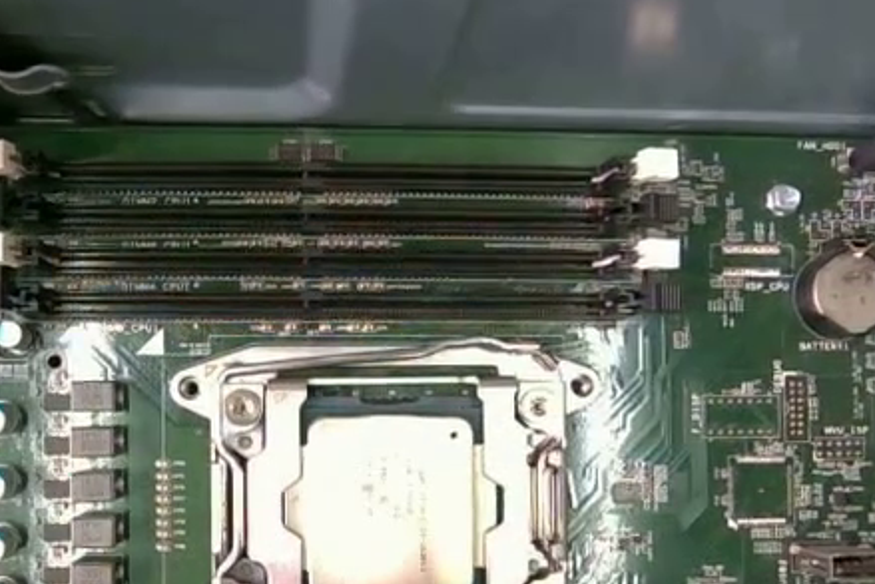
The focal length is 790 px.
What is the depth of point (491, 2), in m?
0.14
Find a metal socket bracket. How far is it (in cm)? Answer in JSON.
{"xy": [236, 501], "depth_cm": 18.6}
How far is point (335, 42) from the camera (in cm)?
15.7
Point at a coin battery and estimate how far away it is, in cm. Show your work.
Pixel: (850, 290)
Opposite edges: (844, 246), (844, 337)
Size in the image = 337 - 246 = 91 px
Real size ≈ 2.3 cm
Depth = focal length * real size / size in the image = 790 * 2.3 / 91 = 20.0 cm
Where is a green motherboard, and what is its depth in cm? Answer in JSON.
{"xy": [818, 501], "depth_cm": 19.8}
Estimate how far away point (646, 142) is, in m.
0.20
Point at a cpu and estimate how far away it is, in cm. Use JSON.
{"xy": [385, 497], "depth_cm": 18.5}
